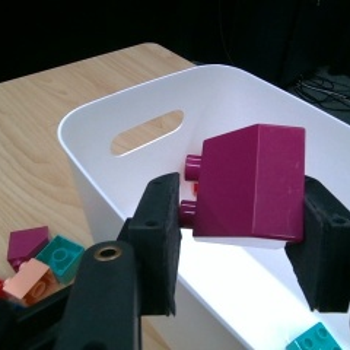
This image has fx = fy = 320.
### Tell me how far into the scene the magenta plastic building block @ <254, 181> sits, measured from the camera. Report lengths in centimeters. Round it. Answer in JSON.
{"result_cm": 8}

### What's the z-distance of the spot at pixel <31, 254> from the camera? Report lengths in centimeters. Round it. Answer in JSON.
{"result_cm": 29}

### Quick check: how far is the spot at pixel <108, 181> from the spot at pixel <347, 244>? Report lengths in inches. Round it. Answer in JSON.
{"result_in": 10}

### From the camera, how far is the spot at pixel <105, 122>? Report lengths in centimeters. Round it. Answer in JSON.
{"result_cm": 26}

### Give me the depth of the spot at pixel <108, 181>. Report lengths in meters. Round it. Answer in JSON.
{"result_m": 0.29}

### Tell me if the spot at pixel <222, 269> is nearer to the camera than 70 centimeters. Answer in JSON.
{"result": true}

